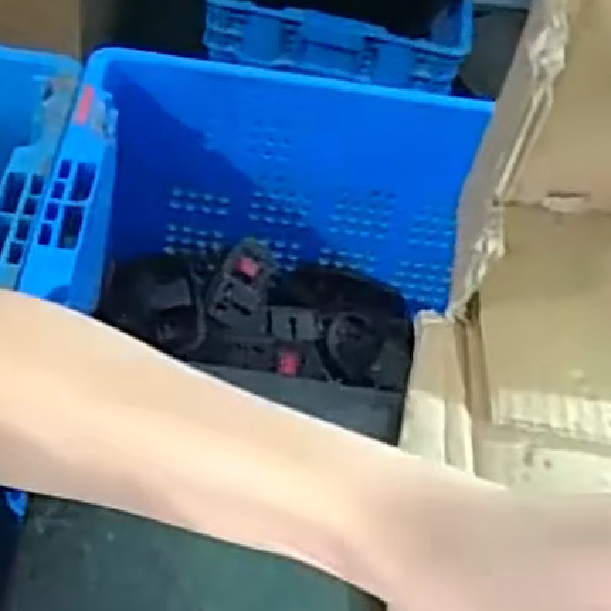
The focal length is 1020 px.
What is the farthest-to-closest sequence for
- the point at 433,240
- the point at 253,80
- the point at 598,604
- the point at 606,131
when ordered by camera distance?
the point at 433,240, the point at 253,80, the point at 606,131, the point at 598,604

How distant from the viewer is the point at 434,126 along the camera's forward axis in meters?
0.868

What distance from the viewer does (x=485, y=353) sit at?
488mm

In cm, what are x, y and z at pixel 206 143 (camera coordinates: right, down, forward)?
(-8.7, -14.1, 87.9)

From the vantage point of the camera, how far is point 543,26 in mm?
415

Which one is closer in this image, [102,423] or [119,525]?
[102,423]

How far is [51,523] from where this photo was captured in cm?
37.6

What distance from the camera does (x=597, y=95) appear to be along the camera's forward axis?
513 millimetres

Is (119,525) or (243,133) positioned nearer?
(119,525)

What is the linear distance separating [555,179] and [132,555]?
0.304 meters

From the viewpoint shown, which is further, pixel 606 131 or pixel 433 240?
pixel 433 240

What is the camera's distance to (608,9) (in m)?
0.477

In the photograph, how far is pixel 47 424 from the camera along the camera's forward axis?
1.040 feet

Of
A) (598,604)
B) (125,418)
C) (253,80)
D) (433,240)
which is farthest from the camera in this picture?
(433,240)

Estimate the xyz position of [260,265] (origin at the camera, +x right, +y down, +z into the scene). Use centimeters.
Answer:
(-3.7, -3.2, 81.7)

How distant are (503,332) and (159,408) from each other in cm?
23.9

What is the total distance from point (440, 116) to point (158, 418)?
619 mm

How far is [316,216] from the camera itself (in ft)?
3.085

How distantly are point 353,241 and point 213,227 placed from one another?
132 mm

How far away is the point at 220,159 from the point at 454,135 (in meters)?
0.203

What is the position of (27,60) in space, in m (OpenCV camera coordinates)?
(-0.225, -0.198, 0.795)

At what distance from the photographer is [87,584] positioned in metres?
0.366

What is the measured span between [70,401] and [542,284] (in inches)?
10.61
